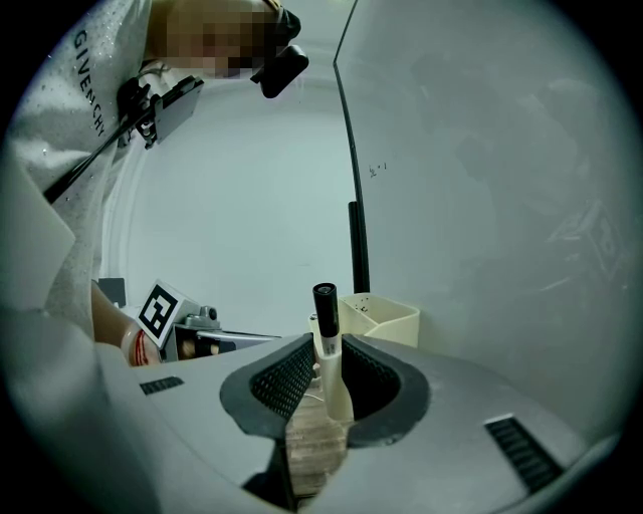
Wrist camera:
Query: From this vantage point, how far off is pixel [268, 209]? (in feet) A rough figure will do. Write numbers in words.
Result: Five feet
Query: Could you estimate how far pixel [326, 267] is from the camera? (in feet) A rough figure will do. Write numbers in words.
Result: Five feet
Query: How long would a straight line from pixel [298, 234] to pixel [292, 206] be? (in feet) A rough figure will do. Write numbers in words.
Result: One foot
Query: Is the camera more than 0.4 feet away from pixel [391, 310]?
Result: Yep
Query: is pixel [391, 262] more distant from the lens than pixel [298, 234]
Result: Nope
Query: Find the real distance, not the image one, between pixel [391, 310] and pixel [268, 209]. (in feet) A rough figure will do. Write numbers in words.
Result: Five feet
